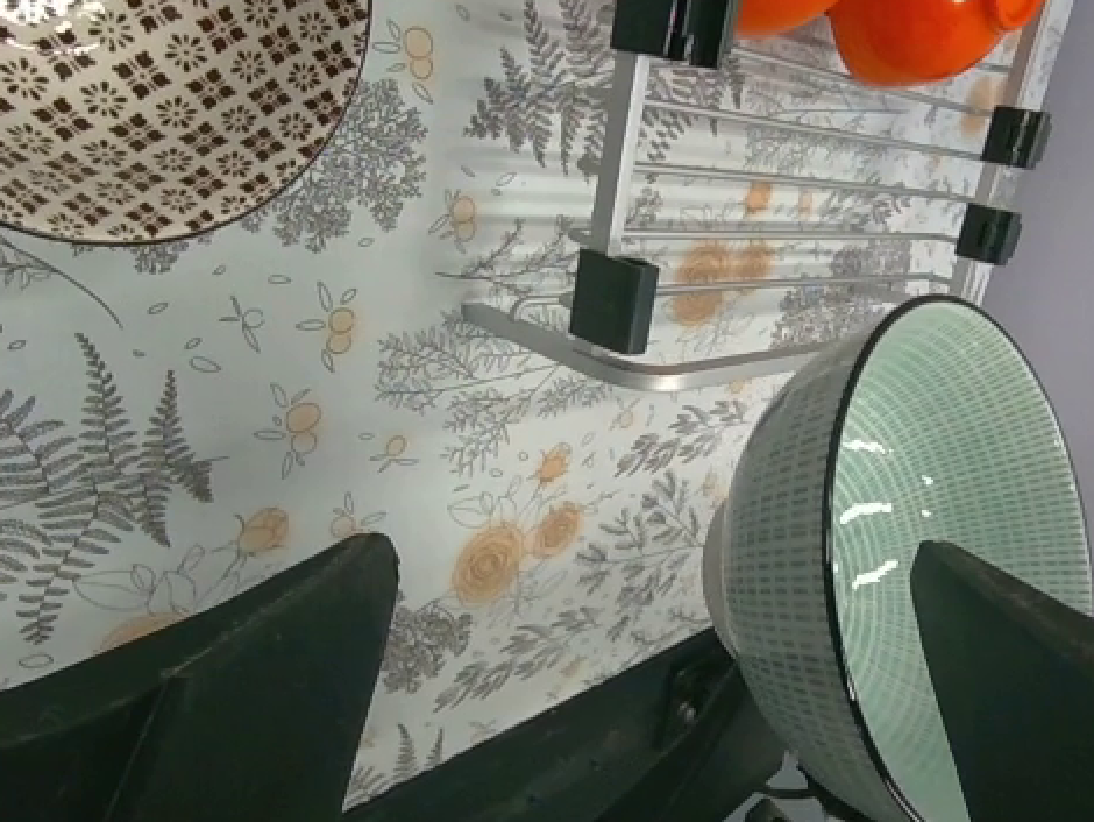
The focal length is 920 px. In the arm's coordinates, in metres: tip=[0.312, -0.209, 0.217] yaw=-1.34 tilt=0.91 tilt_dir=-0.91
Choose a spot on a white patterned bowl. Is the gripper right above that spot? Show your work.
White patterned bowl: pixel (918, 429)
Where the gripper would land: (133, 275)
Error right in the image: about 0.098 m
Error up in the image: about -0.019 m
Image right, in the arm's axes = (cos(yaw), sin(yaw)) = (cos(-1.34), sin(-1.34)) = (0.229, -0.973)
Image up, in the arm's axes = (-sin(yaw), cos(yaw)) = (0.973, 0.229)
Move = error right * image right + error up * image up = 0.098 * (0.229, -0.973) + (-0.019) * (0.973, 0.229) = (0.004, -0.100) m
Target = tip + move = (0.312, -0.209) + (0.004, -0.100) = (0.316, -0.309) m
Distance to move = sqrt(0.004^2 + (-0.100)^2) = 0.100 m
Lined up (within 0.02 m)? 0.100 >= 0.02, so no
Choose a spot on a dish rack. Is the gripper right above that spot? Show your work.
Dish rack: pixel (673, 10)
Where the gripper would land: (133, 275)
Error right in the image: about 0.137 m
Error up in the image: about 0.064 m
Image right, in the arm's axes = (cos(yaw), sin(yaw)) = (cos(-1.34), sin(-1.34)) = (0.229, -0.973)
Image up, in the arm's axes = (-sin(yaw), cos(yaw)) = (0.973, 0.229)
Move = error right * image right + error up * image up = 0.137 * (0.229, -0.973) + 0.064 * (0.973, 0.229) = (0.094, -0.119) m
Target = tip + move = (0.312, -0.209) + (0.094, -0.119) = (0.406, -0.328) m
Distance to move = sqrt(0.094^2 + (-0.119)^2) = 0.152 m
Lined up (within 0.02 m)? 0.152 >= 0.02, so no
